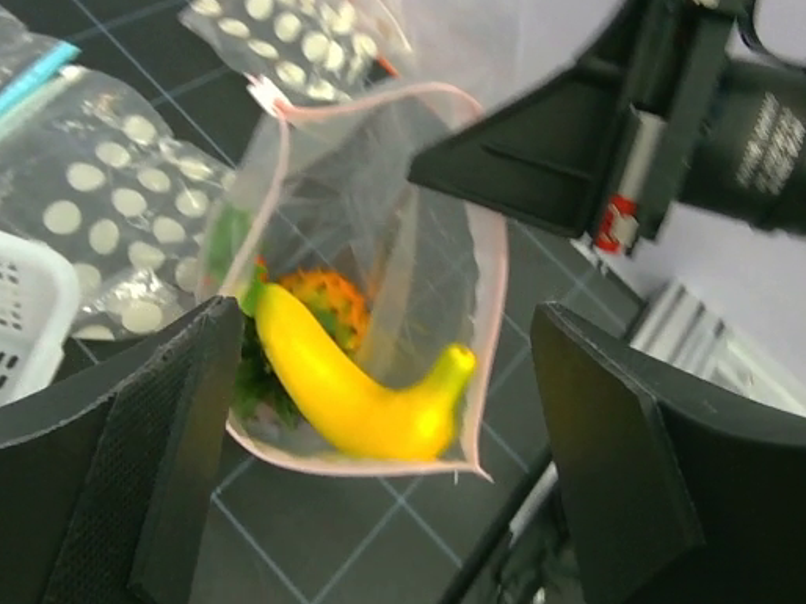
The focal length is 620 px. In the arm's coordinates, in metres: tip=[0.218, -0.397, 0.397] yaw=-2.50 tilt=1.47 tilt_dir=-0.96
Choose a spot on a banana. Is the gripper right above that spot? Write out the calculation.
Banana: pixel (342, 385)
Going straight down, the gripper lands at: (228, 535)
Gap right in the image ≈ 0.031 m
Gap up in the image ≈ 0.047 m
Image right, in the arm's axes = (cos(yaw), sin(yaw)) = (cos(-2.50), sin(-2.50)) = (-0.801, -0.598)
Image up, in the arm's axes = (-sin(yaw), cos(yaw)) = (0.598, -0.801)
Move = gap right * image right + gap up * image up = 0.031 * (-0.801, -0.598) + 0.047 * (0.598, -0.801) = (0.003, -0.056) m
New position = tip + move = (0.218, -0.397) + (0.003, -0.056) = (0.221, -0.453) m
Length of the move = sqrt(0.003^2 + (-0.056)^2) = 0.056 m
Lined up (within 0.02 m)? 0.056 >= 0.02, so no
